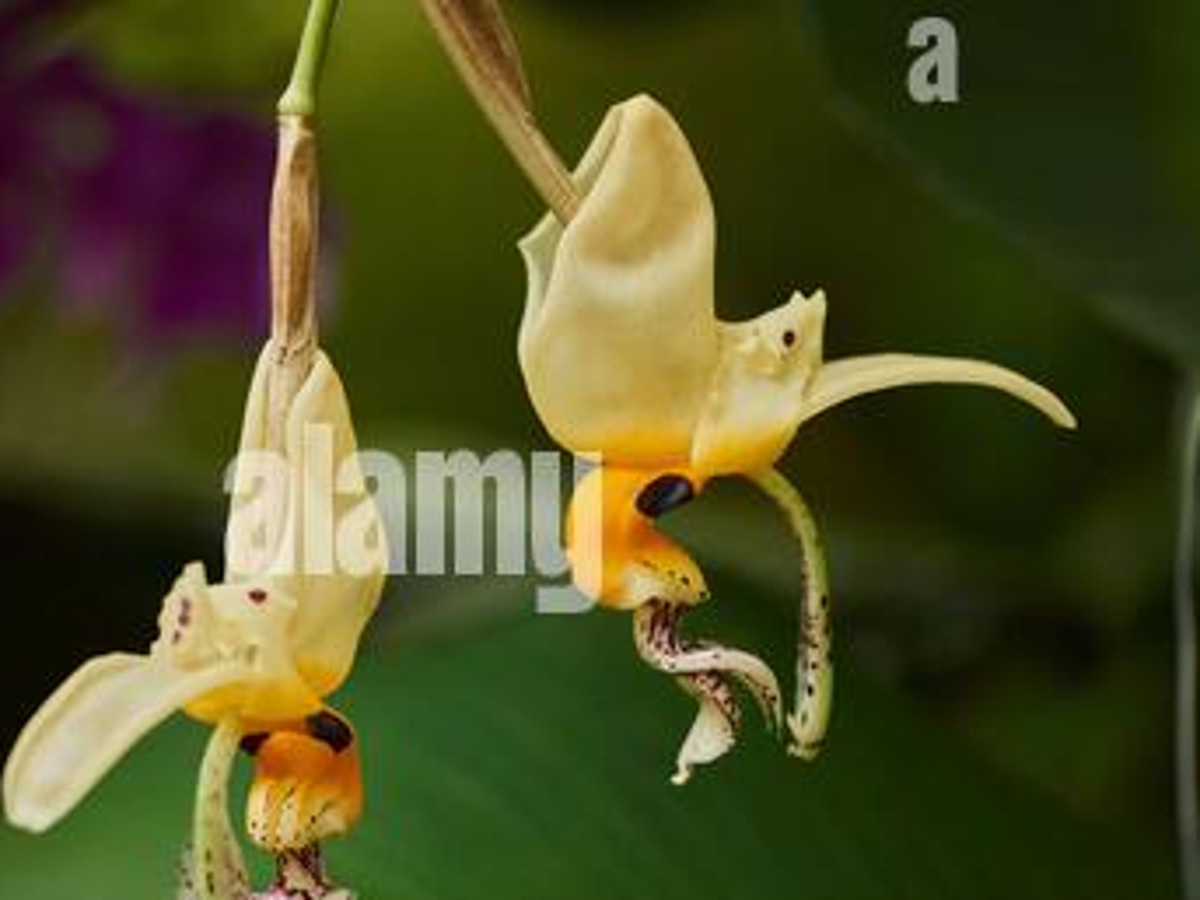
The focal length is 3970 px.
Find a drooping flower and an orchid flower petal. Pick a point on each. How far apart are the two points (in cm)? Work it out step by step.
Drooping flower: at (687, 407), depth ≈ 67.0 cm
Orchid flower petal: at (624, 295), depth ≈ 65.8 cm
Difference across the image ≈ 2.1 cm
Depth difference = 67.0 - 65.8 = 1.2 cm
Straight-line distance = √(difference across the image² + depth difference²) = √(2.1² + 1.2²) = 2.4 cm
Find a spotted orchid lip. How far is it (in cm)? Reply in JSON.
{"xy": [704, 684], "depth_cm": 67.5}
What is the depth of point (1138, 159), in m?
0.870
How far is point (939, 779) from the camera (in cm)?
88.4
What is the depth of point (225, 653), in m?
0.635
